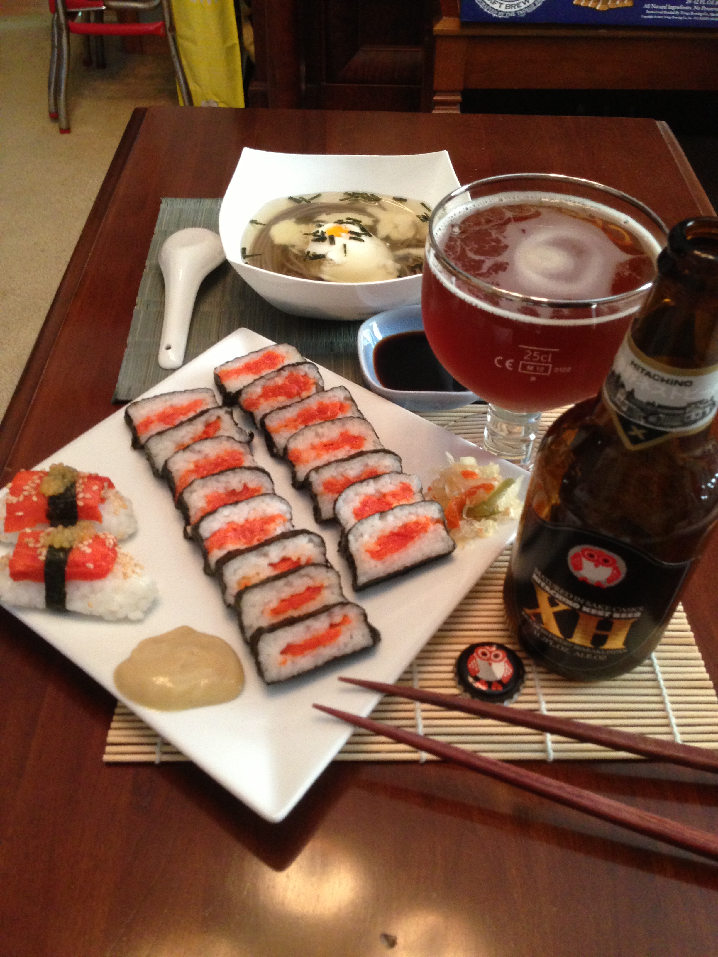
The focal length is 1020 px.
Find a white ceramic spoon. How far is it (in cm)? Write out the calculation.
Position in the image: (184, 286)
Edges: (165, 368), (197, 227)
Apparent span = √((197 − 165)² + (368 − 227)²) = 145 px
Physical span ≈ 8.6 cm
Distance = focal length × physical span ÷ apparent span = 1020 × 8.6 ÷ 145 = 60.5 cm
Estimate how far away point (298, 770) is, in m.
0.41
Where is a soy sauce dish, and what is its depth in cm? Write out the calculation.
Position in the image: (406, 364)
Edges: (367, 320), (446, 408)
Apparent span = √((446 − 367)² + (408 − 320)²) = 118 px
Physical span ≈ 6.6 cm
Distance = focal length × physical span ÷ apparent span = 1020 × 6.6 ÷ 118 = 57.1 cm
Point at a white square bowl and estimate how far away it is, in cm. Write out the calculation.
Position in the image: (326, 177)
Edges: (223, 244), (459, 185)
Apparent span = √((459 − 223)² + (244 − 185)²) = 243 px
Physical span ≈ 15.2 cm
Distance = focal length × physical span ÷ apparent span = 1020 × 15.2 ÷ 243 = 63.8 cm
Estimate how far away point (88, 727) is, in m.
0.43
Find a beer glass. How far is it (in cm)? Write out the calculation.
Position in the image: (533, 291)
Edges: (484, 443), (576, 179)
Apparent span = √((576 − 484)² + (443 − 179)²) = 280 px
Physical span ≈ 12.9 cm
Distance = focal length × physical span ÷ apparent span = 1020 × 12.9 ÷ 280 = 47.0 cm
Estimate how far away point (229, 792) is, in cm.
41.2
